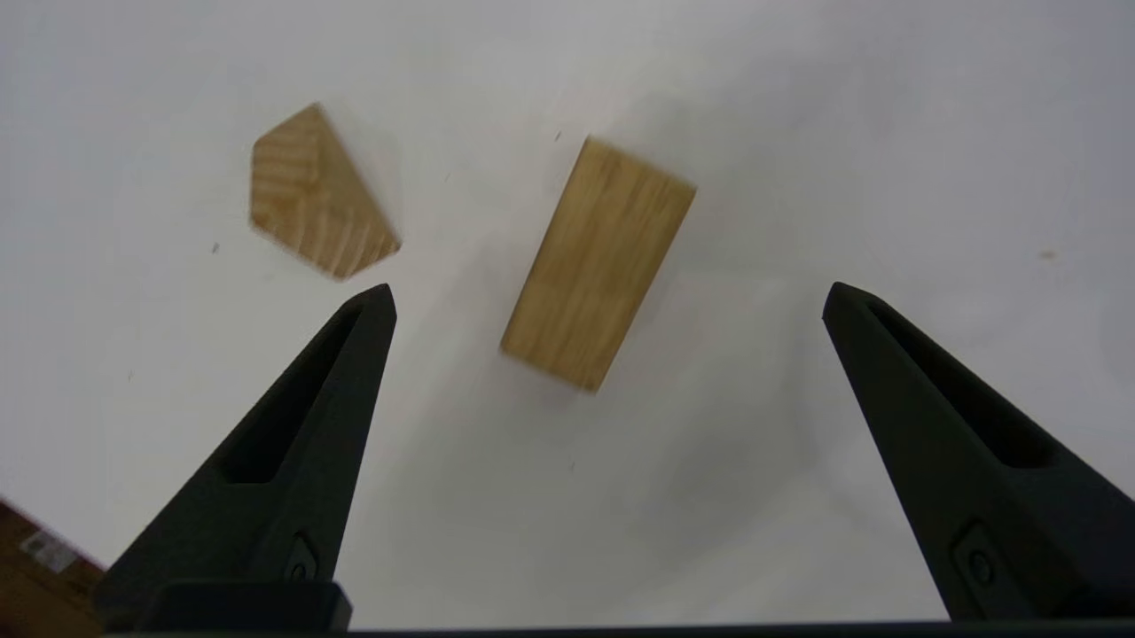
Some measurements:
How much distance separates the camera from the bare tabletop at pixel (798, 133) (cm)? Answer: 15.5 cm
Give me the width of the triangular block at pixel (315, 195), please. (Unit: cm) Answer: 3.1 cm
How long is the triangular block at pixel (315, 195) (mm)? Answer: 47 mm
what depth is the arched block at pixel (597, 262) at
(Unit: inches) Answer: 5.5 in
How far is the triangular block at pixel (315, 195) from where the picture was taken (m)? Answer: 0.151 m
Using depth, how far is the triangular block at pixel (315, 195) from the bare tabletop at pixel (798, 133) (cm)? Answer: 13.1 cm
